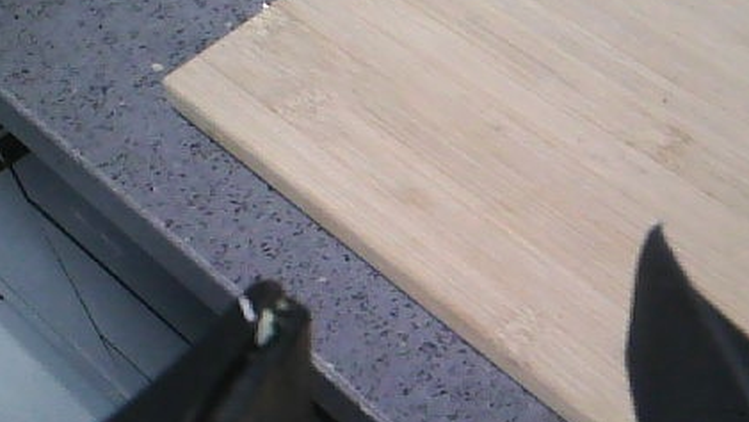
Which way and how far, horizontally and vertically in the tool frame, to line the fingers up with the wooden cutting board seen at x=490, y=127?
right by 0.014 m; down by 0.072 m

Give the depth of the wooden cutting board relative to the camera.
0.375 m

